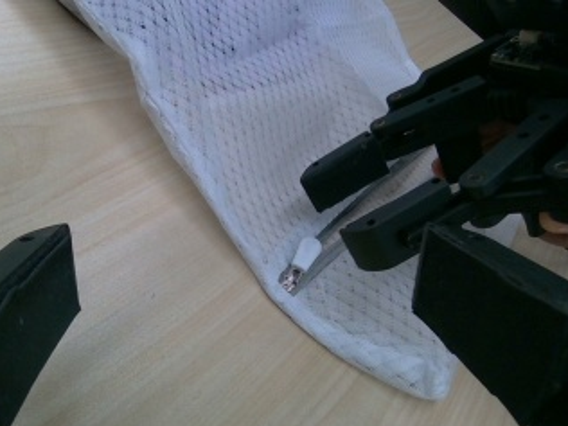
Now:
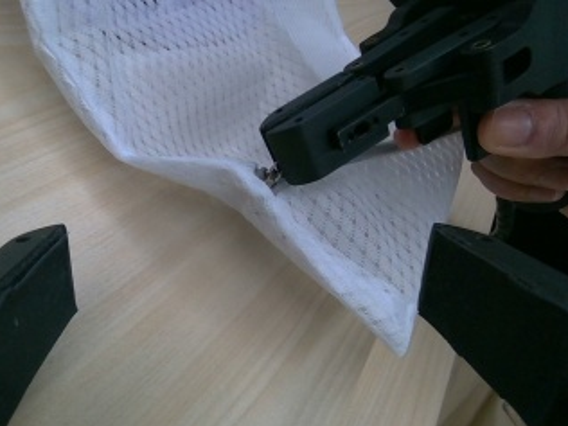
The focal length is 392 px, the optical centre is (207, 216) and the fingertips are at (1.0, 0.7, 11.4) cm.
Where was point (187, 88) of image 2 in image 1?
[263, 124]
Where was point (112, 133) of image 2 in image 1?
[202, 170]
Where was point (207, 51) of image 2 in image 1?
[279, 89]
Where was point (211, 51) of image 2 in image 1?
[282, 88]
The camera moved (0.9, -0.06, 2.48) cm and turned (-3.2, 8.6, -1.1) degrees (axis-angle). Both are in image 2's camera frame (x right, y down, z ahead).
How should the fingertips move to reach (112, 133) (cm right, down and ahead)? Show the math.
Same point in image 1: (202, 170)
Lens distortion: small
With the camera's turn undone = (202, 170) rotated by (3.2, -8.6, 1.1) degrees = (143, 146)
Shift in x = 143 - 112 = 31 px
Pixels from centre = 143 - 207 = -64 px
Depth = (focal length * move right - pixels from centre * move ahead) / shift = (392 * 0.9 - (-64) * 2.48) / 31 = (352.8 - (-158.72)) / 31 = 511.52 / 31 = 16.5 cm
Right of the camera = (x - centre x) * depth / focal length = (112 - 207) * 16.5 / 392 = -4.0 cm
Down from the camera = (y - centre y) * depth / focal length = (133 - 216) * 16.5 / 392 = -3.5 cm
Offset = (right, down, depth) - fingertips = (-4.0, -3.5, 16.5) - (1.0, 0.7, 11.4) = (-5.0, -4.2, 5.1) cm
Between the fingers? no
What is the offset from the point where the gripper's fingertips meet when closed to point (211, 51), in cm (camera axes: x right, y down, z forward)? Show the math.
Same point in image 1: (282, 88)
Lens distortion: small
With the camera's turn undone = (282, 88) rotated by (3.2, -8.6, 1.1) degrees = (226, 67)
Shift in y = 67 - 51 = 16 px
Pixels from centre = 67 - 216 = -149 px
Depth = (focal length * move down - pixels from centre * move ahead) / shift = (392 * (-0.06) - (-149) * 2.48) / 16 = (-23.52 - (-369.52)) / 16 = 346 / 16 = 21.6 cm
Right of the camera = (x - centre x) * depth / focal length = (211 - 207) * 21.6 / 392 = 0.2 cm
Down from the camera = (y - centre y) * depth / focal length = (51 - 216) * 21.6 / 392 = -9.1 cm
Offset = (right, down, depth) - fingertips = (0.2, -9.1, 21.6) - (1.0, 0.7, 11.4) = (-0.8, -9.8, 10.2) cm
Between the fingers? no
